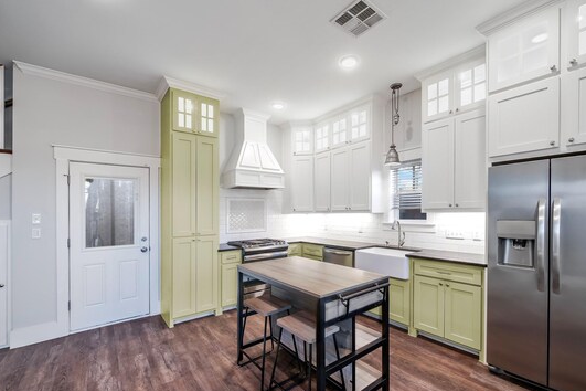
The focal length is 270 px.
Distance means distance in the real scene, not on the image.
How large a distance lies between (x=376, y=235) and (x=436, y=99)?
2011mm

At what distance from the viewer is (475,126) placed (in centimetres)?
269

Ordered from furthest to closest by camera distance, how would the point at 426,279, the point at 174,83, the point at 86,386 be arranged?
the point at 174,83
the point at 426,279
the point at 86,386

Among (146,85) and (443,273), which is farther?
(146,85)

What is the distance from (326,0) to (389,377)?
2.99 meters

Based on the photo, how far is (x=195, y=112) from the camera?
3.68 m

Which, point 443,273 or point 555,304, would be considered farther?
point 443,273

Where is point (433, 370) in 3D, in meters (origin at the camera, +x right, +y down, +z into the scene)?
(1.26, 1.57, 2.29)

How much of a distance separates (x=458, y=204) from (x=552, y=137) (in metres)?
0.98

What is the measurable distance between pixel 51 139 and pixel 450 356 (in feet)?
16.0

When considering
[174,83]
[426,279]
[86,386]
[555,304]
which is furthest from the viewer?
[174,83]

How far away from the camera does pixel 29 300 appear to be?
308cm

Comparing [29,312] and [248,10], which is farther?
[29,312]

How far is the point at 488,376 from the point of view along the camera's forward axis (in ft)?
7.11

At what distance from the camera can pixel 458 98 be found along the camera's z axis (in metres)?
2.84

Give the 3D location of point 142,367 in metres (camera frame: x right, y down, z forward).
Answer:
(-1.38, 1.60, 2.53)

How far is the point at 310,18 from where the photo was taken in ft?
7.77

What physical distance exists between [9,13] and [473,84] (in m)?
4.16

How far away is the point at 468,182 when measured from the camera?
8.90ft

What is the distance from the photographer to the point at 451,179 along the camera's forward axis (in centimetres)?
285

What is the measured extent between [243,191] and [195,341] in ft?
7.84

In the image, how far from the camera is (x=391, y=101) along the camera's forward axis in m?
3.92

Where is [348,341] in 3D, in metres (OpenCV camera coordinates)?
(0.43, 1.12, 2.00)
